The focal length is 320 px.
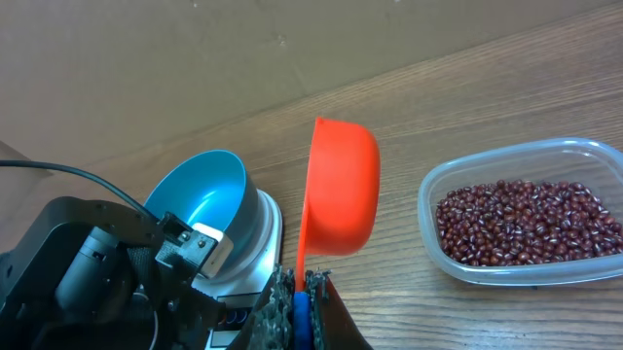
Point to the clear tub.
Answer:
(443,257)

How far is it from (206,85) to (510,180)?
1.719 feet

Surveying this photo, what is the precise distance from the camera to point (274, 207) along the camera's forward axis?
1.415 ft

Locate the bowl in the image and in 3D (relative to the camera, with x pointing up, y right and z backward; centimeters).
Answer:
(206, 185), at (-1.7, -14.8, -45.8)

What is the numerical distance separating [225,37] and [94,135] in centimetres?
45.4

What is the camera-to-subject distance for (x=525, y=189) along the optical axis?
0.974ft

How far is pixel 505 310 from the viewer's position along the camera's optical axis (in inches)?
10.86

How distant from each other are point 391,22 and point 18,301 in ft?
1.70

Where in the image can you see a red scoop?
(341, 185)

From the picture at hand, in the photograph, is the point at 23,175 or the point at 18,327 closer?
the point at 18,327

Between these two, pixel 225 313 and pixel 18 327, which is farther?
pixel 225 313

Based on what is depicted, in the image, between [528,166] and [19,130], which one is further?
[19,130]

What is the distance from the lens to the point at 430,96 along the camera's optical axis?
47.1cm

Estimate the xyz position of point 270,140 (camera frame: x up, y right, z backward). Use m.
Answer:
(0.059, -0.070, -0.567)

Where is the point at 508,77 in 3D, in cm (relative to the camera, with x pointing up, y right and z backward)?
(13.3, 27.6, -43.3)

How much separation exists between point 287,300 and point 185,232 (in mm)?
243

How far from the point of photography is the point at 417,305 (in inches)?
12.10

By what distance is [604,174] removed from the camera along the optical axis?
25.9 centimetres

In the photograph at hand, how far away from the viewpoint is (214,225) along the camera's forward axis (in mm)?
436

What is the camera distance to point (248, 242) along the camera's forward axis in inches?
14.92
